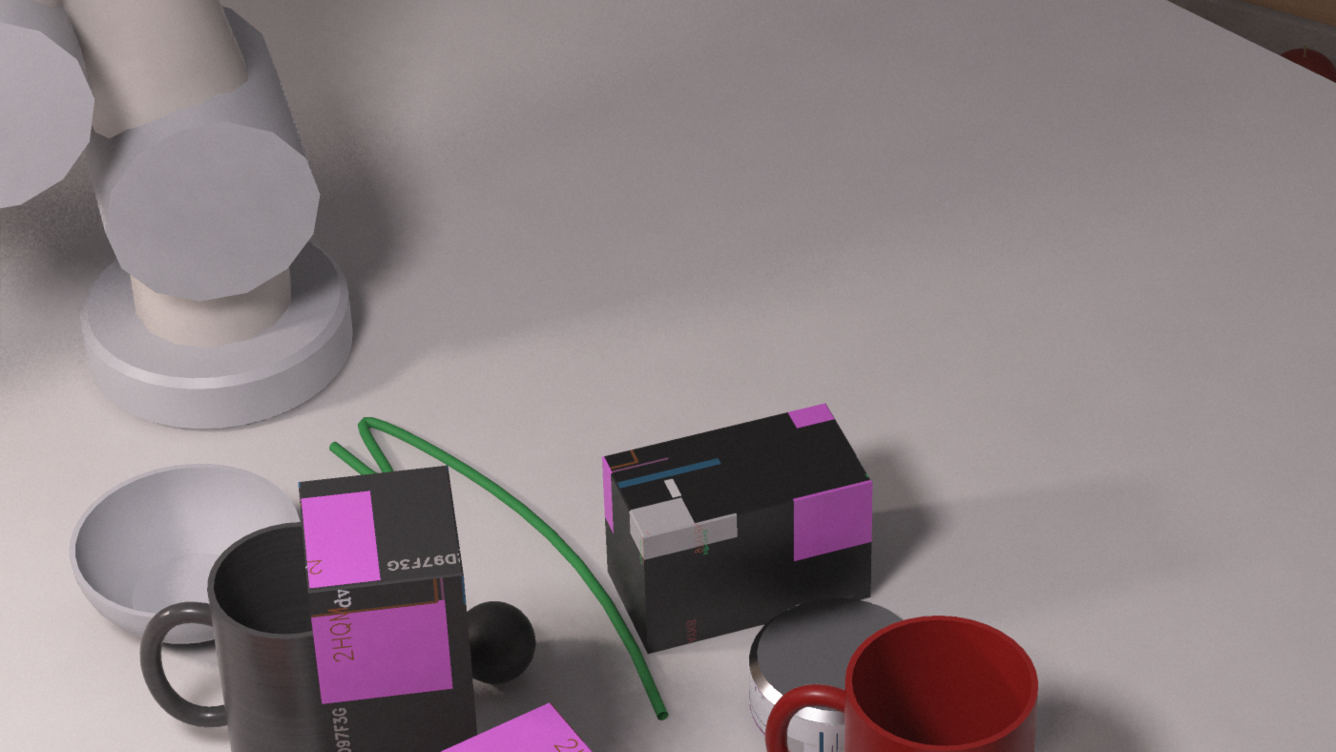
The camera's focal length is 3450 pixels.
1. From where this photo was taken, how far away is the bowl at (x=168, y=540)? Use feet.
6 ft
2. From where this photo was taken, how far away is the spot at (x=1012, y=743)?
A) 5 ft
B) 10 ft
A
3. From where this photo was taken, how far away is the ball at (x=499, y=641)?
A) 2 ft
B) 3 ft
C) 5 ft
D) 9 ft
C
